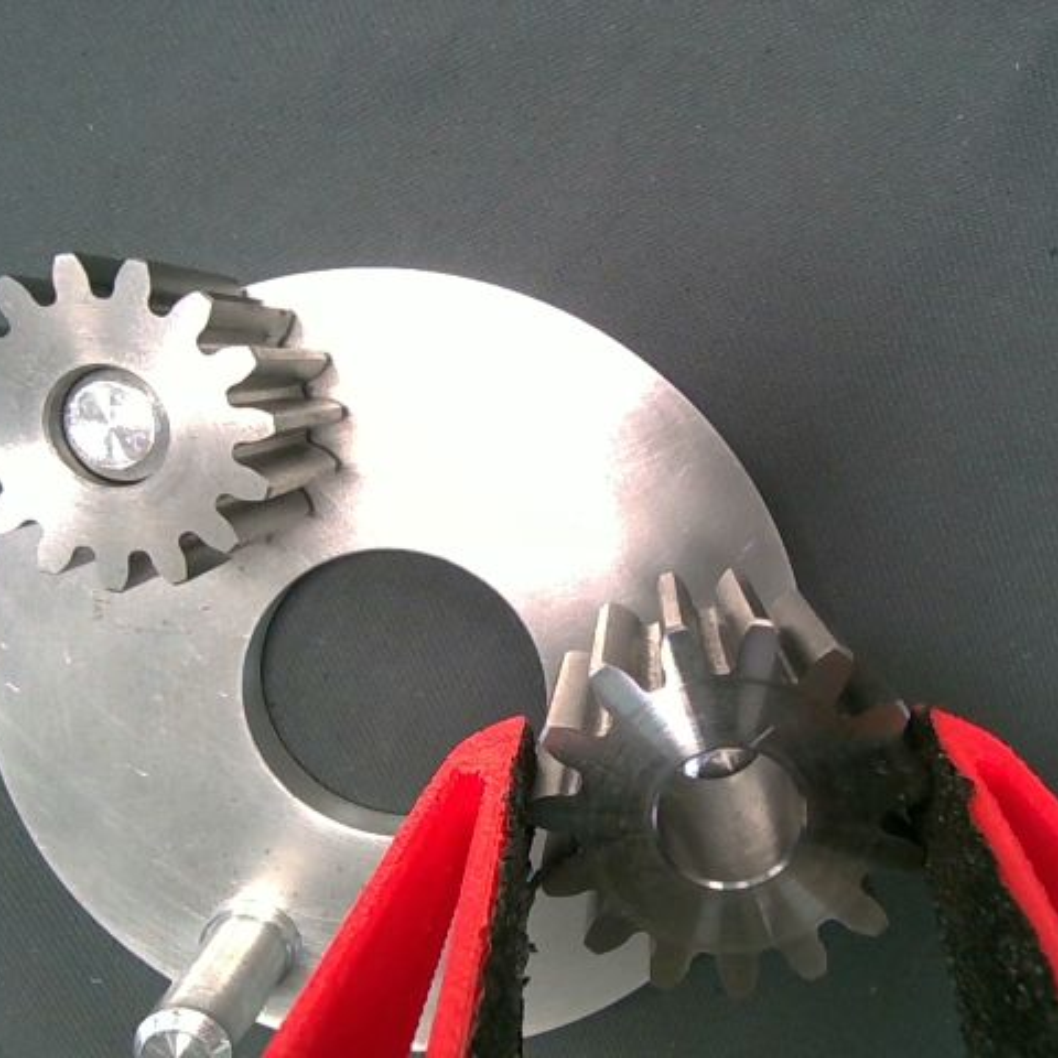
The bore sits 4.1 inches from the camera.
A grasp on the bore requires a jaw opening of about 0.5 inches.
